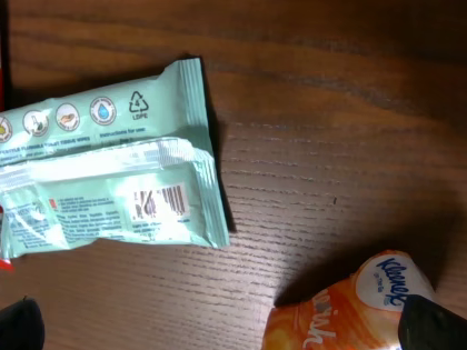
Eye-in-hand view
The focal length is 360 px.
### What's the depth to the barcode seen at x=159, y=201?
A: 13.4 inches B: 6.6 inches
B

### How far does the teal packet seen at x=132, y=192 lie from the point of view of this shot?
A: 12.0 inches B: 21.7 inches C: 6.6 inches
C

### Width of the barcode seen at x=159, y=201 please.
0.5 inches.

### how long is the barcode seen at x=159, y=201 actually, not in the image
1.0 inches.

